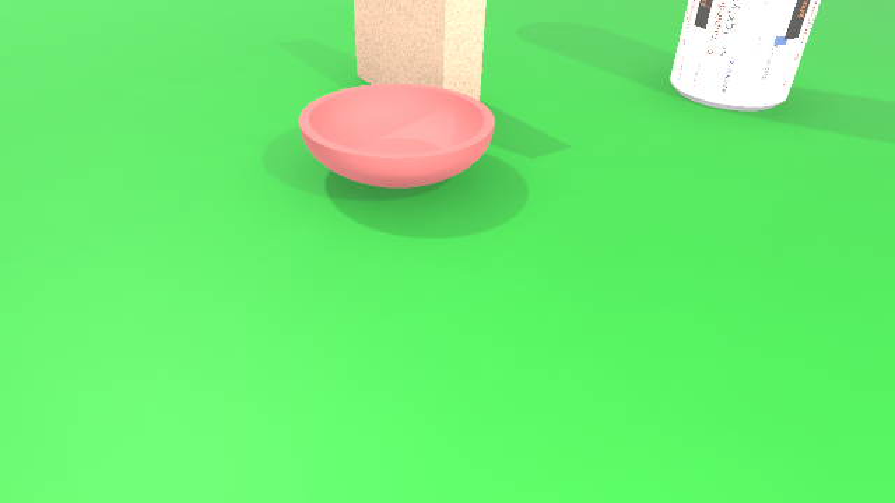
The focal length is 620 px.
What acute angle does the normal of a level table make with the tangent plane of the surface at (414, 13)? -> around 0 deg
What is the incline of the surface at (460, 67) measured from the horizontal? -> around 90 deg
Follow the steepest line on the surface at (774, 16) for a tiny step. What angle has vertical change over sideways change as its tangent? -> around 90 deg
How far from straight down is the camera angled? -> around 56 deg
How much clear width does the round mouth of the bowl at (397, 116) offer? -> around 3 inches
